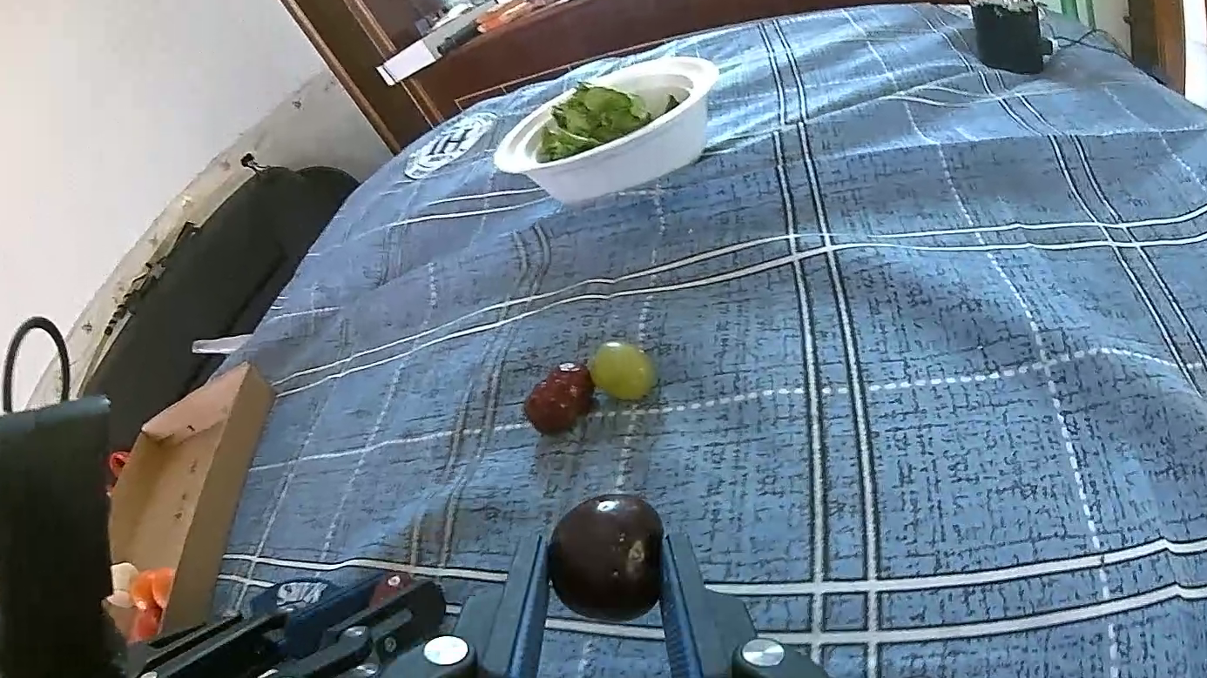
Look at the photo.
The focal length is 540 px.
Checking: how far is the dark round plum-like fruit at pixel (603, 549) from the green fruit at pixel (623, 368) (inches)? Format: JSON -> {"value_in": 3.9}
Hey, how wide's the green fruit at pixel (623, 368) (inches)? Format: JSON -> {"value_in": 1.0}
